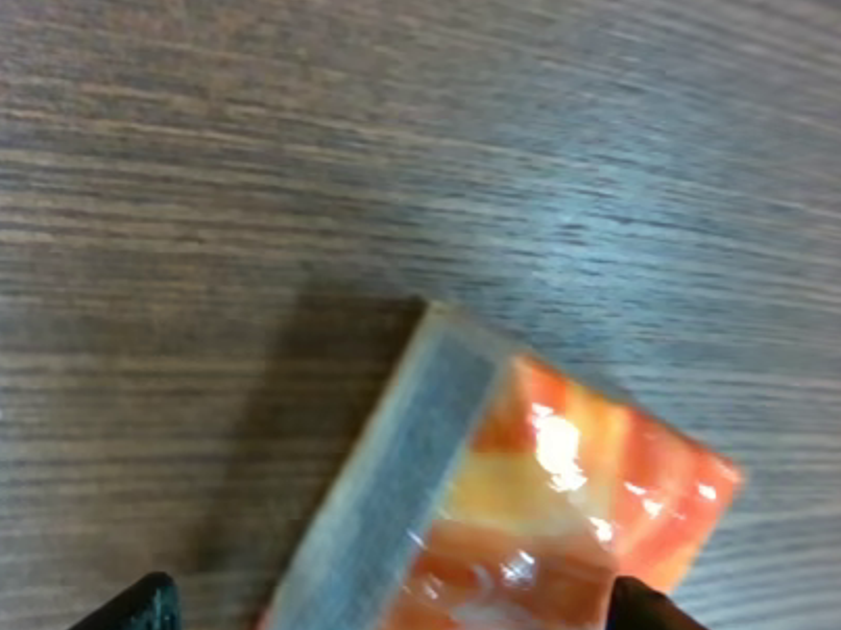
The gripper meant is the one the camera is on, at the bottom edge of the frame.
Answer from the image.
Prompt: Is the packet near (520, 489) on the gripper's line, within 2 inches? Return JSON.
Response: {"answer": true}

